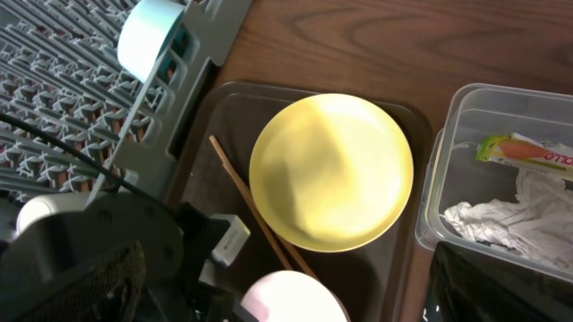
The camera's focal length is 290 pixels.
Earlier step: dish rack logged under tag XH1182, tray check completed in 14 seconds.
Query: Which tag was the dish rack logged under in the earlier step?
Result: XH1182
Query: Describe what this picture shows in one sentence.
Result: A black gripper is over a wooden table holding a dark tray with a pale yellow plate and brown sticks, with a grey rack on the left and a clear bin holding a wrapper and crumpled white material on the right.
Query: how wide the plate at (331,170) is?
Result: 18.8 centimetres
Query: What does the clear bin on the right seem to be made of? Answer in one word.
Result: Plastic
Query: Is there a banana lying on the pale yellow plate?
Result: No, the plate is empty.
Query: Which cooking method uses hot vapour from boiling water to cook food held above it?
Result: Steaming
